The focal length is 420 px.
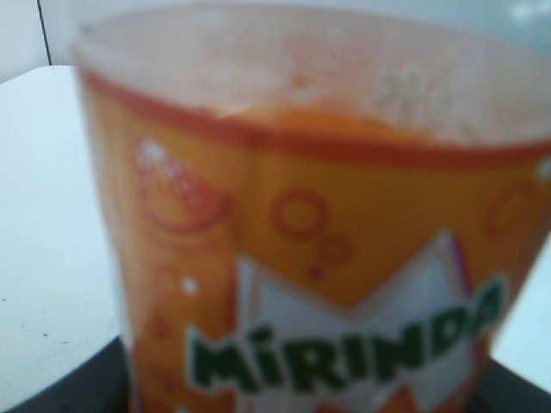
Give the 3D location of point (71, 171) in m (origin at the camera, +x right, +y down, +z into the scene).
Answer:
(-0.148, -0.015, 0.310)

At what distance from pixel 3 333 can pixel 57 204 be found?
0.337ft

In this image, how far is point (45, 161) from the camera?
319 mm

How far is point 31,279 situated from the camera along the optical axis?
0.22 metres

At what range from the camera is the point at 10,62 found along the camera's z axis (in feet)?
1.36

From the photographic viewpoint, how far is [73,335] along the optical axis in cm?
19.1

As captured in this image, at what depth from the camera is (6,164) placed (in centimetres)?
31.3

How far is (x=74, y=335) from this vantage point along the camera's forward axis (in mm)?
191

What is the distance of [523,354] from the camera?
0.649 ft

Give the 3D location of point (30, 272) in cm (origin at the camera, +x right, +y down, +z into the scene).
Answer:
(-12.8, 4.2, 22.3)

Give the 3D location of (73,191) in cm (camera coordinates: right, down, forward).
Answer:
(-13.7, -0.1, 28.9)

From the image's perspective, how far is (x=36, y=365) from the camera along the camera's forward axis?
0.18 m

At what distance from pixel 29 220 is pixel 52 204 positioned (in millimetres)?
19

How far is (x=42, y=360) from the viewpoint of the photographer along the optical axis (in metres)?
0.18
